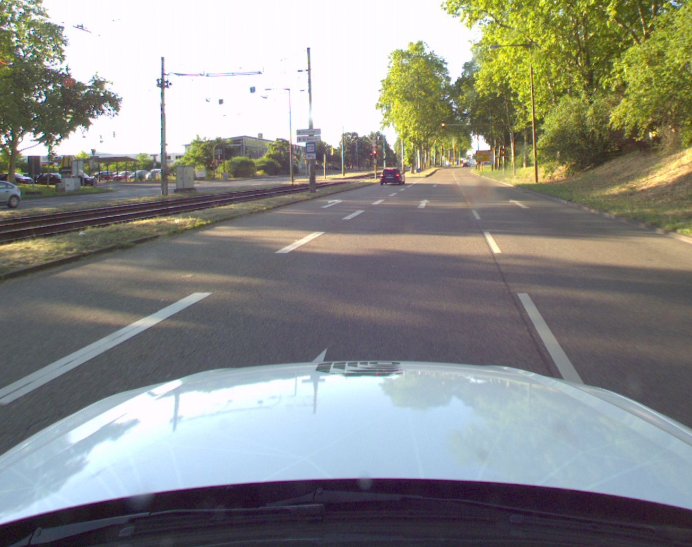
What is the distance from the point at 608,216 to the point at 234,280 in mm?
11851

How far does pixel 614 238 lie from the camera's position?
1044 centimetres

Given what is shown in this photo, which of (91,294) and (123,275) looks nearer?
(91,294)

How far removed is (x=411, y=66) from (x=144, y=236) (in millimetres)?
67512

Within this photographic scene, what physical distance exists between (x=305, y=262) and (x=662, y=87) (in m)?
15.2

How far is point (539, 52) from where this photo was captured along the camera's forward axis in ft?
109

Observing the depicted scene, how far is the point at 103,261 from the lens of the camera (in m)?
8.79

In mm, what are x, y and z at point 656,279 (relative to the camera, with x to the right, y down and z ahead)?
(4020, 54, 6777)

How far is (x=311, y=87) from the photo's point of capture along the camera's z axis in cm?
2720

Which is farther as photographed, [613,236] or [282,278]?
[613,236]

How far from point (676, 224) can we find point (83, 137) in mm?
63595

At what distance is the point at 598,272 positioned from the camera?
727 centimetres

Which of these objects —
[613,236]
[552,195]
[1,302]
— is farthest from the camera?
[552,195]

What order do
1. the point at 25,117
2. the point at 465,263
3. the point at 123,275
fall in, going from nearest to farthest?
the point at 123,275
the point at 465,263
the point at 25,117

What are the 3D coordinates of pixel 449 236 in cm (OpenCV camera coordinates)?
(226, -81, 1123)

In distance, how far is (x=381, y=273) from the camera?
7406mm

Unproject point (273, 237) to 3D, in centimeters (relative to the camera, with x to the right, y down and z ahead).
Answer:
(-158, -79, 1129)

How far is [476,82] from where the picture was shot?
63.9 m

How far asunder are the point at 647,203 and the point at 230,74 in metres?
22.2

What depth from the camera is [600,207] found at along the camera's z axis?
16.2 m

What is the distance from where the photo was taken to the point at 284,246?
397 inches

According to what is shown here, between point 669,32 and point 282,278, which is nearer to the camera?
point 282,278

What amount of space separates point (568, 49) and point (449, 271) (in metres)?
33.8
